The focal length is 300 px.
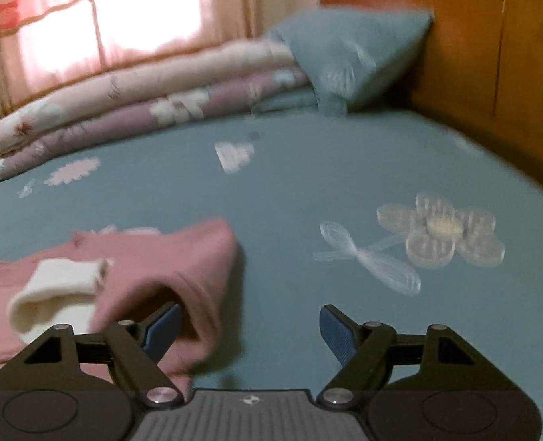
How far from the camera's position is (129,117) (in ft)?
2.338

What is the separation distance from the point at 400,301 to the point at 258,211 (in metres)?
0.197

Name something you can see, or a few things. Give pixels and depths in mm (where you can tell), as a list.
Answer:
- curtained window (101, 17)
- sweater (165, 261)
- cuff (57, 289): 206 mm

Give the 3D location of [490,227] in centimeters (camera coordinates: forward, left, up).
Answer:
(29.6, -27.1, -0.4)

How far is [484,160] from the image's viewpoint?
461 millimetres

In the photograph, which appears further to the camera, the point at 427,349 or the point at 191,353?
the point at 191,353

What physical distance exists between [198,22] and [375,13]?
159.6cm

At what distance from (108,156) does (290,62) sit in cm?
56.5

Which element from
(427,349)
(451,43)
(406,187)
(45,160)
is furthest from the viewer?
(45,160)

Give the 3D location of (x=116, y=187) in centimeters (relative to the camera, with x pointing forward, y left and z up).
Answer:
(45.8, 26.3, 6.0)

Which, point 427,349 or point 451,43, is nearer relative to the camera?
point 427,349

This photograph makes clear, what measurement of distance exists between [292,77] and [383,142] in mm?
386

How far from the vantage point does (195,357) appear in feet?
0.564

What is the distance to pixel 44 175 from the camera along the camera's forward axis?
0.588 metres

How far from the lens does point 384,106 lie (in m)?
0.761

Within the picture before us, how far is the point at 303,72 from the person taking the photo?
783 mm

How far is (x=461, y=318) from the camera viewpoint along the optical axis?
0.652ft

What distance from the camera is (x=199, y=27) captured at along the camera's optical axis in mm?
1775
